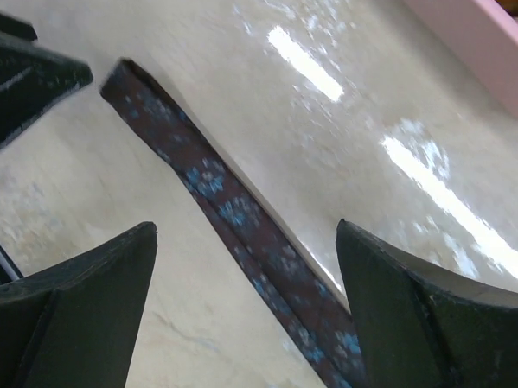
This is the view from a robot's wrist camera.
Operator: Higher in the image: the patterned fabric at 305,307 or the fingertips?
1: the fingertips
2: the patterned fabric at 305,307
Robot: 1: the fingertips
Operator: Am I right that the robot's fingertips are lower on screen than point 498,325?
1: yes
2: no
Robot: 2: no
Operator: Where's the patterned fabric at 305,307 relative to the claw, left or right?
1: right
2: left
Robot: 1: right
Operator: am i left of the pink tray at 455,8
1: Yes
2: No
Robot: 1: Yes
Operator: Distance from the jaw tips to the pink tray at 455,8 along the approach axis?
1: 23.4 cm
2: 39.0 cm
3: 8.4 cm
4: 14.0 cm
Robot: 3: 8.4 cm
